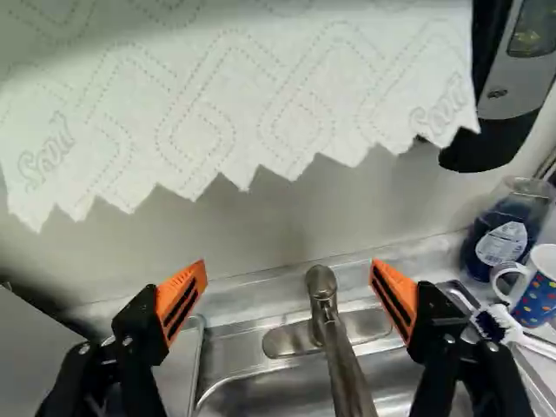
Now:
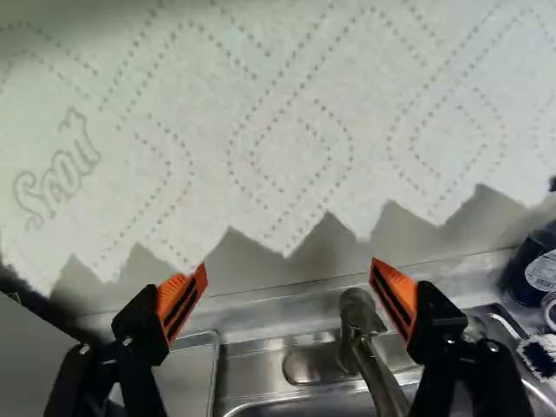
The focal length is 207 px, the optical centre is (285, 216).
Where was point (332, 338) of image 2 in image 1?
[307, 316]
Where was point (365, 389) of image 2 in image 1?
hidden
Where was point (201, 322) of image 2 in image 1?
hidden
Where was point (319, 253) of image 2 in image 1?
[291, 238]
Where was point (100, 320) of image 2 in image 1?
[91, 309]
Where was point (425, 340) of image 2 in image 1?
on the gripper
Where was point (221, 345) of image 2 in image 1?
[205, 328]
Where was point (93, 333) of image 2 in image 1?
[83, 321]
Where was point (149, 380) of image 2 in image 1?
on the gripper
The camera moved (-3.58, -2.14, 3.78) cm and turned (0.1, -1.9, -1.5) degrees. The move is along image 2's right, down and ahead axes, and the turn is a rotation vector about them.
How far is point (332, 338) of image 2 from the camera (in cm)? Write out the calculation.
Same point in image 1: (307, 316)
Lens distortion: small
With the camera's turn undone = (307, 316) rotated by (-0.1, 1.9, 1.5) degrees = (311, 317)
Shift in x = 311 - 332 = -21 px
Pixels from centre = 311 - 285 = 26 px
Depth = (focal length × move right - pixels from centre × move ahead) / shift = (207 × (-3.58) - 26 × 3.78) / (-21) = (-741.06 - 98.28) / (-21) = -839.34 / (-21) = 40.0 cm
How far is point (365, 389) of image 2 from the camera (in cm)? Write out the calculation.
Same point in image 1: hidden, so can't triangulate
Depth by eye ≈ 34.2 cm
